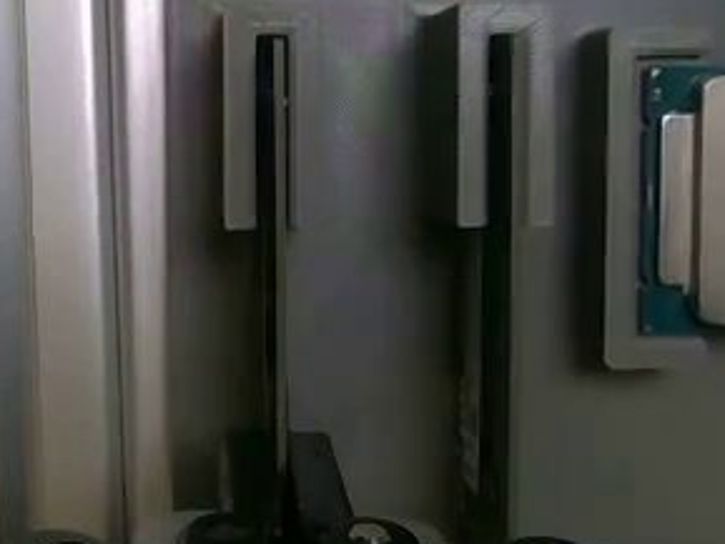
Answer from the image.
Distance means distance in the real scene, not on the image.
1. how far the spot at pixel (x=711, y=384) from the spot at pixel (x=332, y=347)
Reply in plain English.
They're about 69 millimetres apart.
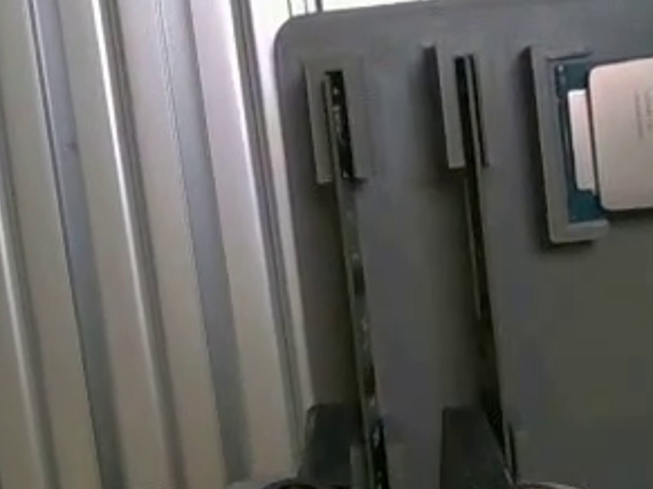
2. how far the spot at pixel (x=595, y=252) from the spot at pixel (x=371, y=167)
Reply in plain English.
They're about 77 millimetres apart.
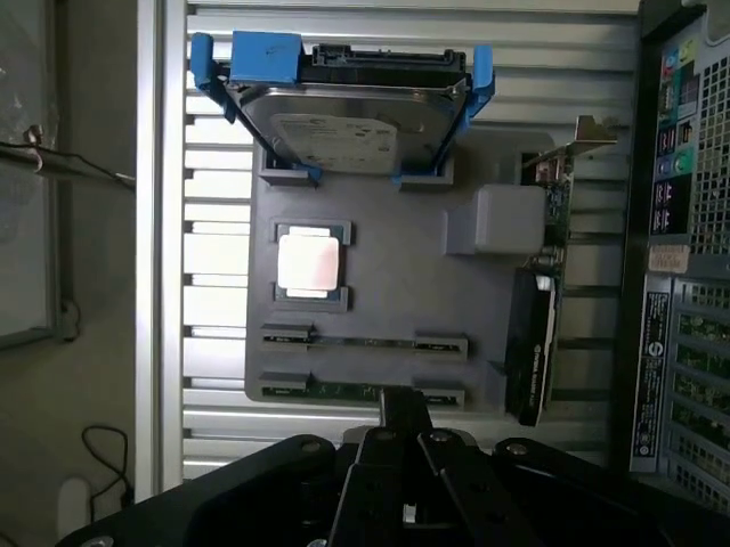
3. how far the spot at pixel (x=351, y=394) from the spot at pixel (x=64, y=198)
Reply in plain English.
They're about 1230 millimetres apart.
